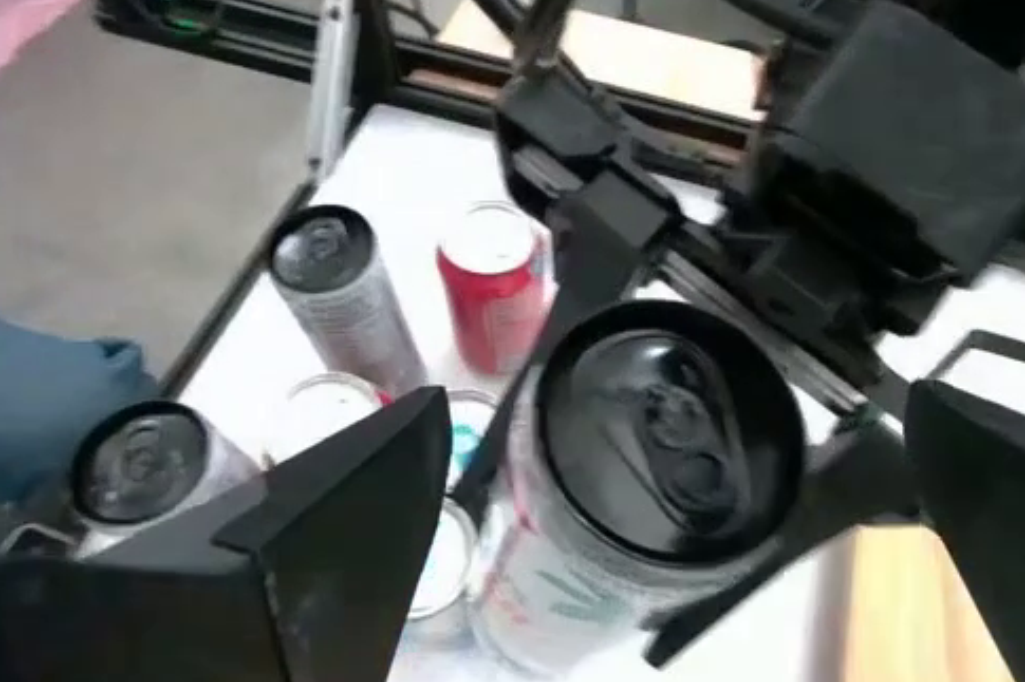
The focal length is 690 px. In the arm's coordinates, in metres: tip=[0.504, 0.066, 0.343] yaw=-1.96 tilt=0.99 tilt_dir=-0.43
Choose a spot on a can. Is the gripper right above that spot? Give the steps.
Can: pixel (656, 448)
Where the gripper would land: (661, 463)
Error right in the image ≈ -0.001 m
Error up in the image ≈ 0.003 m
Image right, in the arm's axes = (cos(yaw), sin(yaw)) = (cos(-1.96), sin(-1.96)) = (-0.379, -0.925)
Image up, in the arm's axes = (-sin(yaw), cos(yaw)) = (0.925, -0.379)
Move = error right × image right + error up × image up = -0.001 × (-0.379, -0.925) + 0.003 × (0.925, -0.379) = (0.003, 0.000) m
Target = tip + move = (0.504, 0.066) + (0.003, 0.000) = (0.507, 0.066) m
Length of the move = √(0.003² + 0.000²) = 0.003 m
Lined up (within 0.02 m)? 0.003 < 0.02, so yes
